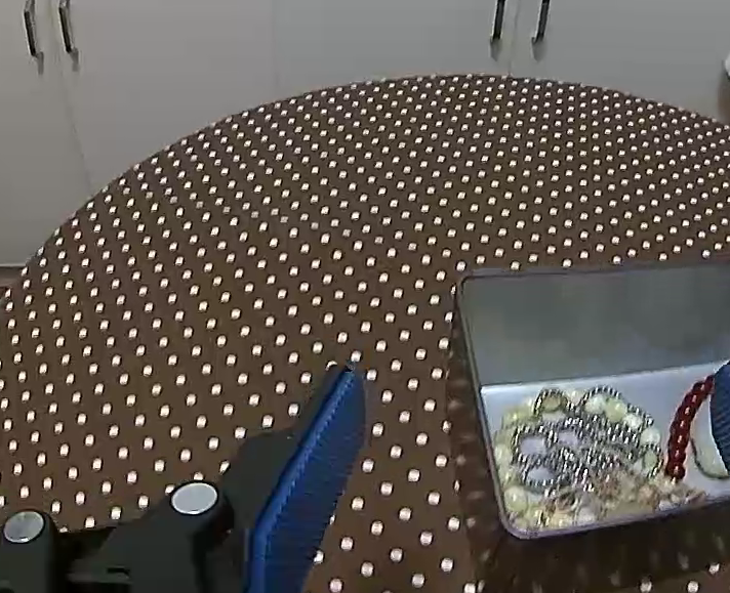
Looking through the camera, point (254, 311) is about 28.6 cm away.
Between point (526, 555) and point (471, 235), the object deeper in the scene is point (471, 235).
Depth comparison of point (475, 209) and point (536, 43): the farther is point (536, 43).
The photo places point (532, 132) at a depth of 39.2 cm.
